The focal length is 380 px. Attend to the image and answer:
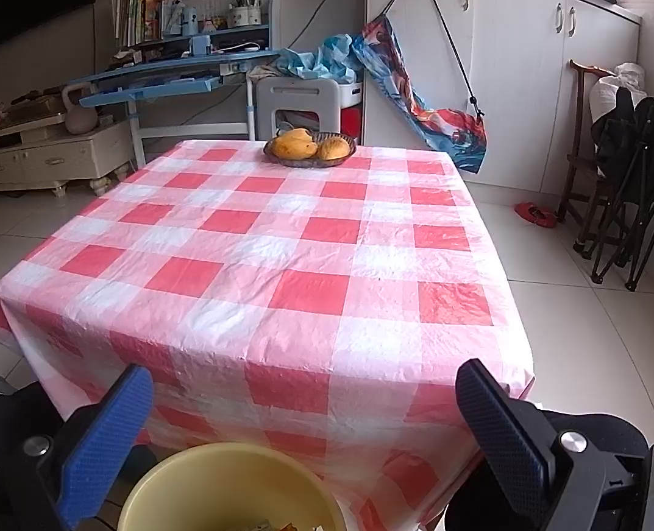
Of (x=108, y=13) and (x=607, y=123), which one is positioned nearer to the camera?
(x=607, y=123)

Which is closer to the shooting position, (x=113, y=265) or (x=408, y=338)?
(x=408, y=338)

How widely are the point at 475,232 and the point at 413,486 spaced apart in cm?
25.9

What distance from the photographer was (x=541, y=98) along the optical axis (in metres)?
1.179

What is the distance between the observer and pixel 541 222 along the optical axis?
4.348 feet

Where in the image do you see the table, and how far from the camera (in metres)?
(280, 267), 0.321 metres

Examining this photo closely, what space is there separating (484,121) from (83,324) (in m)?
1.426

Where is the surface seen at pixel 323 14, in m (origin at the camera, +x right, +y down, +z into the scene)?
(0.001, -1.036, 1.297)

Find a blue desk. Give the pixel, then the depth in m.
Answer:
(177, 72), 1.123 m

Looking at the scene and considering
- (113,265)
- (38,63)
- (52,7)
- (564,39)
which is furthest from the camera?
(38,63)

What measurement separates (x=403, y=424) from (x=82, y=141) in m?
1.691

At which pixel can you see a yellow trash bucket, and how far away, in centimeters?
(158, 487), 30.5 centimeters

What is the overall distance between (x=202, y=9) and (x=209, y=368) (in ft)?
5.487

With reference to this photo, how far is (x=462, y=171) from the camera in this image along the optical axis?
140.0 cm

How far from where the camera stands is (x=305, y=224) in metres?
0.391

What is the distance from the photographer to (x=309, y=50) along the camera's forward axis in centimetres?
139.3

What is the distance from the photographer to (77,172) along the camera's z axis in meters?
1.420

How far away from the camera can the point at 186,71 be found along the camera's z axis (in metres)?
1.118

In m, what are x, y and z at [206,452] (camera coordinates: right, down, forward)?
(-0.119, 0.190, 0.332)

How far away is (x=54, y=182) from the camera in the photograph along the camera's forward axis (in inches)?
57.56
